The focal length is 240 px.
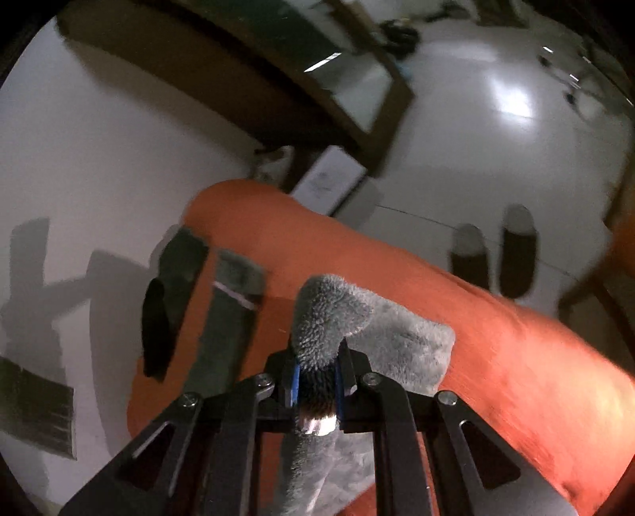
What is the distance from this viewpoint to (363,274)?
1.011 ft

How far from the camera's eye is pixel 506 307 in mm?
201

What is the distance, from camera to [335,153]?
77.2cm

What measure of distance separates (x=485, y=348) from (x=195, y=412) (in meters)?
0.236

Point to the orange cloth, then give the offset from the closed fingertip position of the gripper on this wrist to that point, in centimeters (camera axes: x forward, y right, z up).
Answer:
(516, 357), offset (3.6, 19.1, -5.0)

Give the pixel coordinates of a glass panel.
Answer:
[357,95]

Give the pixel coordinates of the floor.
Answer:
(468, 131)

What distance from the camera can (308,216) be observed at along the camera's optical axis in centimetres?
48.0

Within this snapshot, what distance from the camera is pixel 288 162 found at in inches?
33.54

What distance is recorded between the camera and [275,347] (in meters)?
0.359

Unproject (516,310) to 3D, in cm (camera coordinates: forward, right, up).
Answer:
(19.9, 22.0, -4.6)

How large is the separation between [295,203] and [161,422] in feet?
1.877

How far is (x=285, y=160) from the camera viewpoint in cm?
85.0

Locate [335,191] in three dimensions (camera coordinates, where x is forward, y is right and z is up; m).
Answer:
(0.811, 0.062, 0.266)

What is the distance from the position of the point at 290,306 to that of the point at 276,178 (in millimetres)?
625

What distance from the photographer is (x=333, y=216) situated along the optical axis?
0.846m
